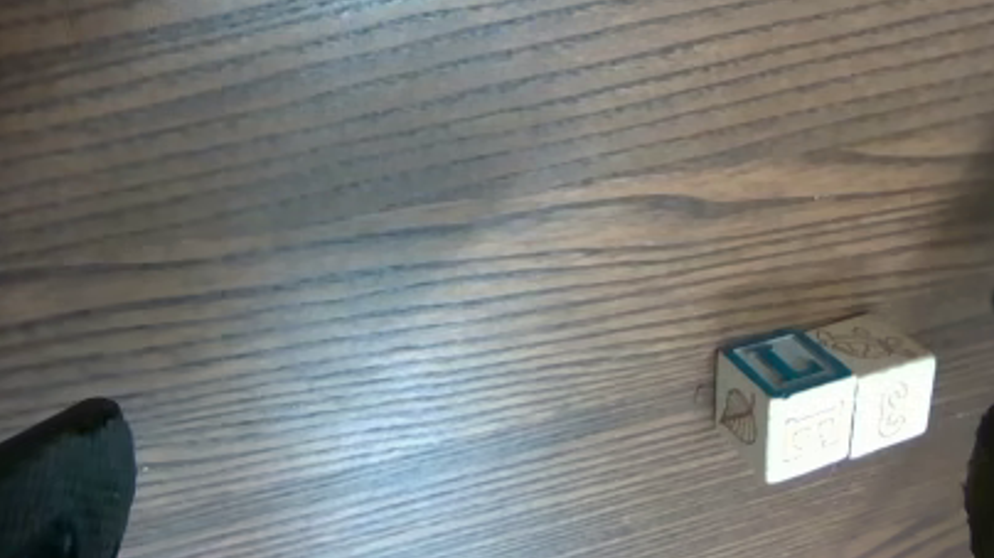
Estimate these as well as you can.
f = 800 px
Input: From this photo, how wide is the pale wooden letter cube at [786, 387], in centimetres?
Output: 5
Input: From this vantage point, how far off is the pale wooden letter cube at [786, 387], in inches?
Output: 9
